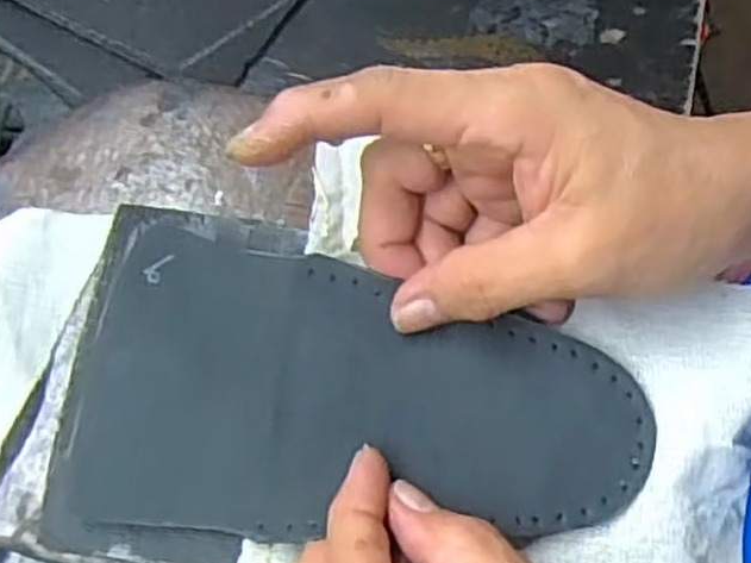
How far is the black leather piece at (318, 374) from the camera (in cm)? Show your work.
Opposite edges: (78, 367), (657, 425)
Real span ≈ 17.9 cm
Apparent span = sqrt((657 - 78)^2 + (425 - 367)^2) = 582 px
Focal length ≈ 870 px
Distance = focal length * real span / apparent span = 870 * 17.9 / 582 = 26.8 cm
